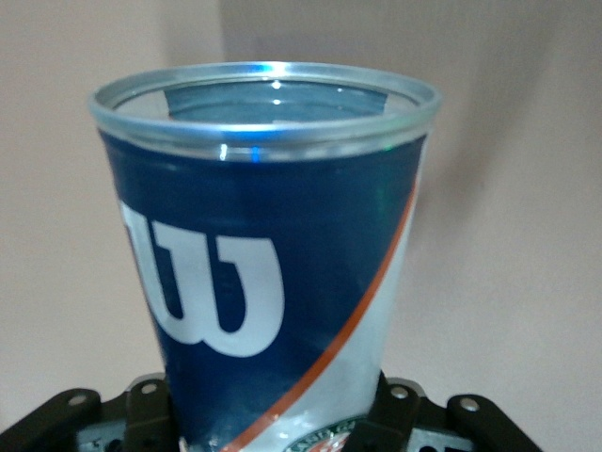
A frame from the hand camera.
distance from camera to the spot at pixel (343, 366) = 96 millimetres.
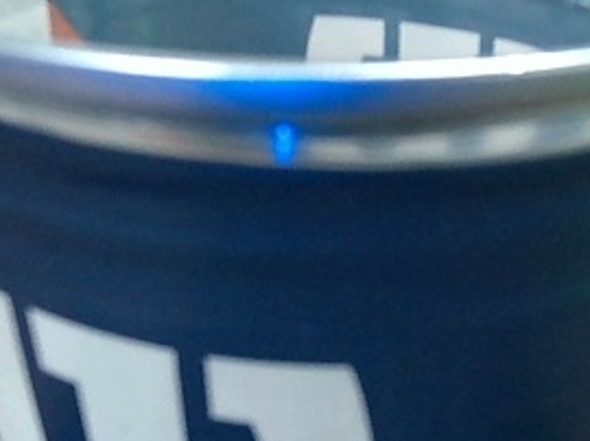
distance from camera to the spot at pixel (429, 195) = 61 millimetres.
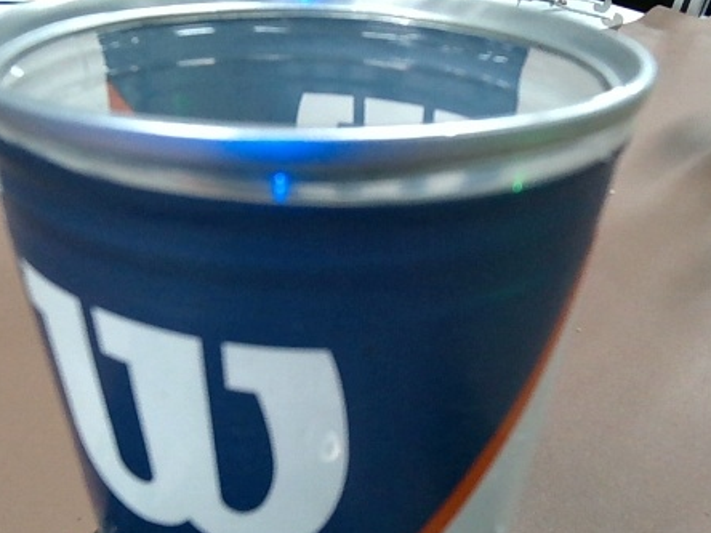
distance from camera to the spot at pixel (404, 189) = 62 millimetres.
